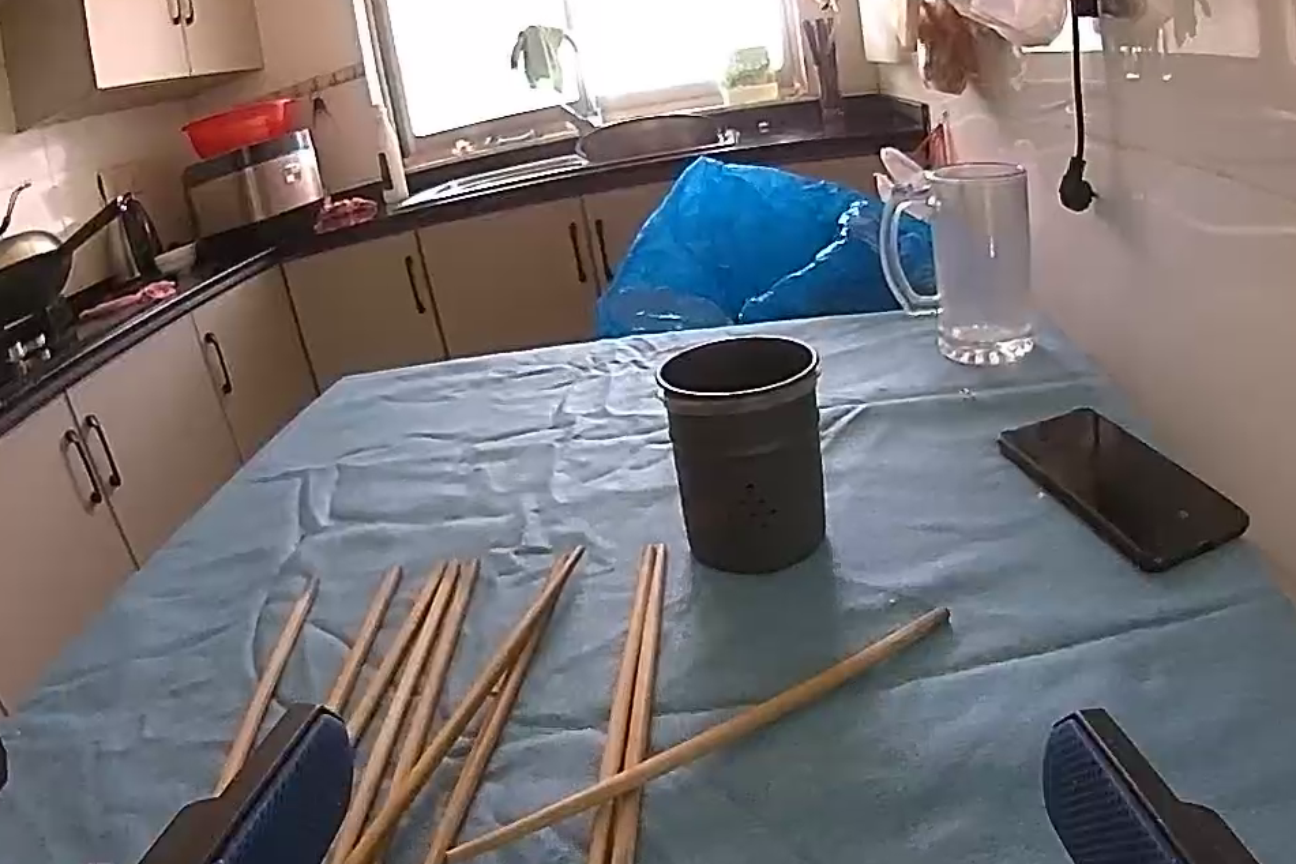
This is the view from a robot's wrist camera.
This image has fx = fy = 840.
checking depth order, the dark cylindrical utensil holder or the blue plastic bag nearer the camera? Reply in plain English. Going with the dark cylindrical utensil holder.
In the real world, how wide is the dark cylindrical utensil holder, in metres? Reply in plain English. 0.073 meters
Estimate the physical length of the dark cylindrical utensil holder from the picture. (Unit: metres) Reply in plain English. Around 0.125 meters long.
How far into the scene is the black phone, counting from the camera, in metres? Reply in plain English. I'd estimate 0.422 meters.
